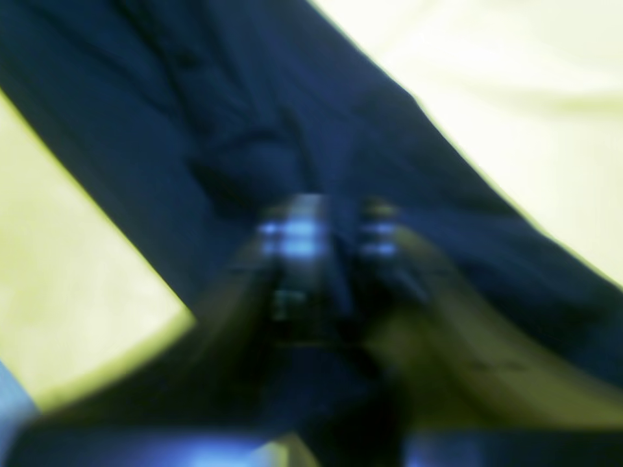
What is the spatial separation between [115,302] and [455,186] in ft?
0.738

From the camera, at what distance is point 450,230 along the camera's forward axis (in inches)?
8.51

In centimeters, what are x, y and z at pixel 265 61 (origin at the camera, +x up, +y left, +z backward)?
(10.7, 2.8, -22.4)

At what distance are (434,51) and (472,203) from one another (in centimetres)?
11.6

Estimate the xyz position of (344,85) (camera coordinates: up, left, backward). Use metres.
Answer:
(0.094, -0.022, -0.225)

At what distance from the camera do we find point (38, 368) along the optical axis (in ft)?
0.727

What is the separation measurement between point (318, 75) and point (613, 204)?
0.740 feet

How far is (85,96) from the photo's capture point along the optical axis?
0.220m

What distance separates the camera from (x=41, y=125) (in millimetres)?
223

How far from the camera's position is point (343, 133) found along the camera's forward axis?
0.222 m

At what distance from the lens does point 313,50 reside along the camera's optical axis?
0.228 meters

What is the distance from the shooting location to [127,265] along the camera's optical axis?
22.5 centimetres

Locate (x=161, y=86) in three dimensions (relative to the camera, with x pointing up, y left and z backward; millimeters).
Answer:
(90, 91, -223)

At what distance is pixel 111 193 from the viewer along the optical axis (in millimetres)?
216

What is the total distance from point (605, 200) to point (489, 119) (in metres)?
0.101

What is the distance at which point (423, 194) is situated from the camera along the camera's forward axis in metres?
0.221

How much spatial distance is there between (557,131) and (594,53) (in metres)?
0.071

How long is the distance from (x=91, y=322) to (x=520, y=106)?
1.049 ft
